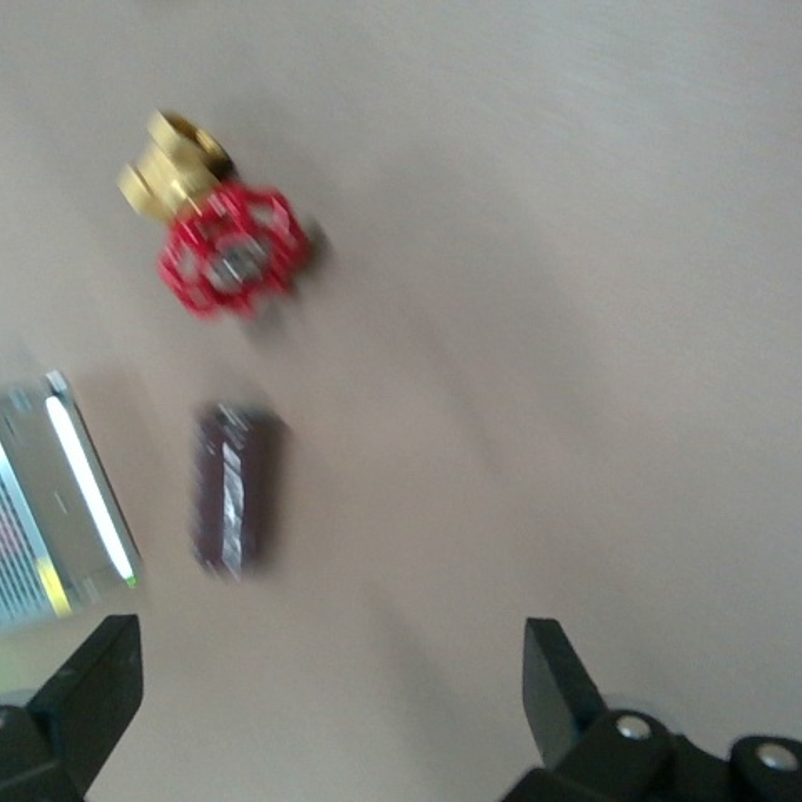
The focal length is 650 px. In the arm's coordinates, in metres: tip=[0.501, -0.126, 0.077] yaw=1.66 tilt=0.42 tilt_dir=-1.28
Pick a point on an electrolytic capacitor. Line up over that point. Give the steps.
Electrolytic capacitor: at (234, 490)
Going straight down, the gripper lands at: (435, 539)
Gap right in the picture ≈ -0.075 m
Gap up in the picture ≈ 0.016 m
Picture right, in the arm's axes = (cos(yaw), sin(yaw)) = (cos(1.66), sin(1.66)) = (-0.089, 0.996)
Picture up, in the arm's axes = (-sin(yaw), cos(yaw)) = (-0.996, -0.089)
Move = gap right × picture right + gap up × picture up = -0.075 × (-0.089, 0.996) + 0.016 × (-0.996, -0.089) = (-0.009, -0.076) m
Target = tip + move = (0.501, -0.126) + (-0.009, -0.076) = (0.492, -0.202) m
Distance to move = √((-0.009)² + (-0.076)²) = 0.077 m
Lined up already (within 0.02 m)? 0.077 ≥ 0.02, so no
